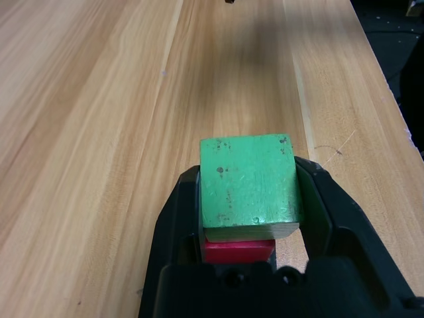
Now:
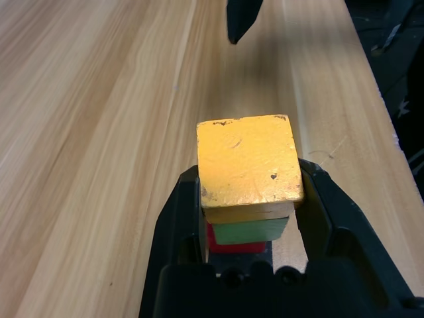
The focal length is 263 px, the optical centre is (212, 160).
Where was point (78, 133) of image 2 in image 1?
[48, 120]
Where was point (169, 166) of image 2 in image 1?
[155, 160]
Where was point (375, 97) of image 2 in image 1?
[383, 89]
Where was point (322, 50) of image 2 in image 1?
[325, 38]
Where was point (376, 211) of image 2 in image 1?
[392, 213]
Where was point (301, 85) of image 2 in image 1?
[303, 73]
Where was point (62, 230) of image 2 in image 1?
[22, 235]
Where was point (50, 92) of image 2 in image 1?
[16, 72]
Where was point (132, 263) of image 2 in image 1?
[108, 275]
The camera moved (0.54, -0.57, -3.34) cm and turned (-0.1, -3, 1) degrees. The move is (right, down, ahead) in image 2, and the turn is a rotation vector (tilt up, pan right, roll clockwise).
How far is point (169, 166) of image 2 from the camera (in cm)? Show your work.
Same point in image 1: (155, 160)
Lens distortion: small
Without the rotation = (155, 160) rotated by (0.1, 3, -1) degrees = (169, 160)
Shift in y = 160 − 166 = -6 px, too small to triangulate
Depth by eye ≈ 24.9 cm
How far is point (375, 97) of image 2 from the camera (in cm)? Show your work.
Same point in image 1: (383, 89)
Lens distortion: small
Without the rotation = (383, 89) rotated by (0.1, 3, -1) degrees = (402, 83)
Shift in x = 402 − 375 = 27 px
Pixels from centre = 402 − 212 = 190 px
Depth = (focal length × move right − pixels from centre × move ahead) ÷ shift = (263 × 0.54 − 190 × (-3.34)) ÷ 27 = (142.02 − (-634.6)) ÷ 27 = 776.62 ÷ 27 = 28.8 cm
